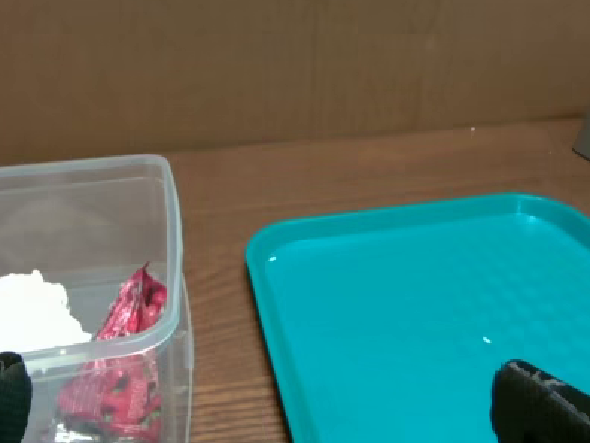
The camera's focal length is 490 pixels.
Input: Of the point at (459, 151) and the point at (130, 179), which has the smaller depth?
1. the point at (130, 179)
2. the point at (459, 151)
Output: 1
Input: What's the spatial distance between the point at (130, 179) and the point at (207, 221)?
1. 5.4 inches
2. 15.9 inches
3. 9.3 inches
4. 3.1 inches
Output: 1
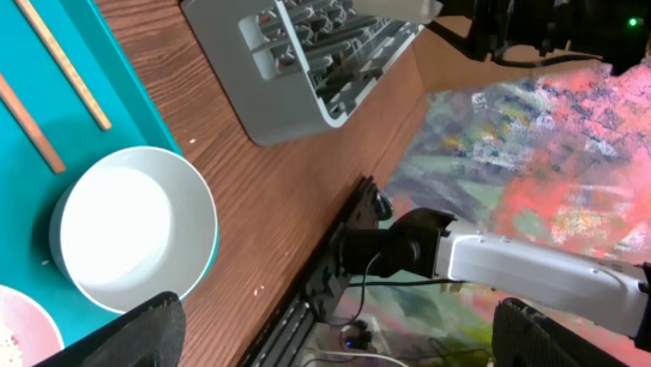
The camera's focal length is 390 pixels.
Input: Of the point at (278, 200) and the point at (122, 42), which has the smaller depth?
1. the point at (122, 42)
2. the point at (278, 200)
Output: 1
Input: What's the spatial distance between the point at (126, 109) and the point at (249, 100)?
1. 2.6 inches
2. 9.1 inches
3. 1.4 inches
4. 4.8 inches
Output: 4
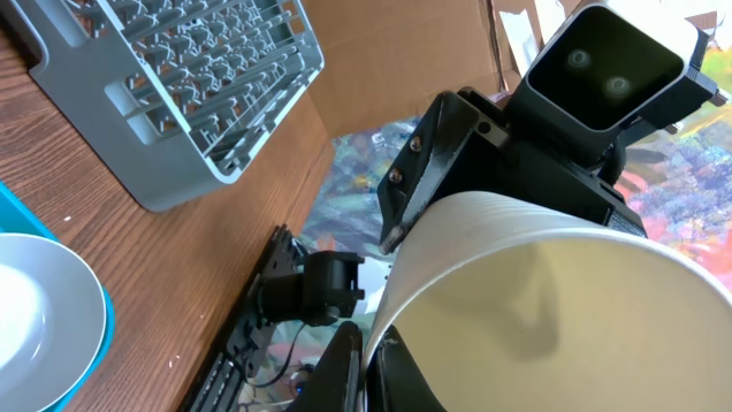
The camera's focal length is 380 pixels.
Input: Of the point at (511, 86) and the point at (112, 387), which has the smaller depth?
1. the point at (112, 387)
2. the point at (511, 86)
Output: 1
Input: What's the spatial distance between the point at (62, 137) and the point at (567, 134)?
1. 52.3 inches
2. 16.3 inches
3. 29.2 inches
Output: 2
